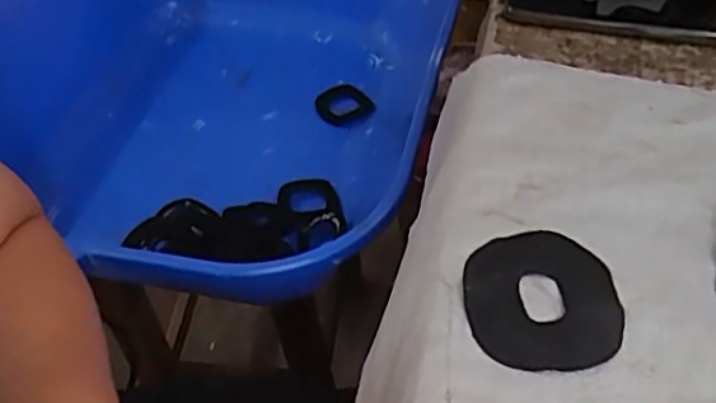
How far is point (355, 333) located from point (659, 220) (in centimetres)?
83.2

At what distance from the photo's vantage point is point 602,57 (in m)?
0.515

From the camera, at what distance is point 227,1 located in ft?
3.206

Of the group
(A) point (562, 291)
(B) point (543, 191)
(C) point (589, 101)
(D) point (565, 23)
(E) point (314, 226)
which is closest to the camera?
(A) point (562, 291)

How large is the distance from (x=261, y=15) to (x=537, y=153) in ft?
2.039

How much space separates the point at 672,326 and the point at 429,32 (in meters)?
0.568

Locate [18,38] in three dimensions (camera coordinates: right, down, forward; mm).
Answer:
(-409, -196, 866)

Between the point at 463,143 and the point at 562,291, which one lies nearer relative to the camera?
the point at 562,291

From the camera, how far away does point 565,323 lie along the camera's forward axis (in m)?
0.360

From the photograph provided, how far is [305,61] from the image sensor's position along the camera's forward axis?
930 millimetres

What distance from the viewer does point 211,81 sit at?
0.916 metres

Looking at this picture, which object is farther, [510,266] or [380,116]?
[380,116]

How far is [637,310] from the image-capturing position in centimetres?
36.5

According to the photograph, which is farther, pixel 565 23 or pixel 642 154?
pixel 565 23

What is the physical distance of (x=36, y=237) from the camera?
33.3cm

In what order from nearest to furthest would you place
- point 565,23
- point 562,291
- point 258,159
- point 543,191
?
point 562,291 < point 543,191 < point 565,23 < point 258,159

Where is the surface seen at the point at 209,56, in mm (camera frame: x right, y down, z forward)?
(-198, -193, 959)

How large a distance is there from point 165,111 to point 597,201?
0.613m

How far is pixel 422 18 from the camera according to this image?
34.14 inches

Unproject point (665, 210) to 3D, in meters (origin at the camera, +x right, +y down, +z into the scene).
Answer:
(0.177, 0.005, 0.415)

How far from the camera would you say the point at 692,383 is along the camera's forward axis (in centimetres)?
34.2

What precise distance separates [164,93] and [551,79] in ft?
1.862

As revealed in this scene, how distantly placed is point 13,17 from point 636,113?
72.8cm
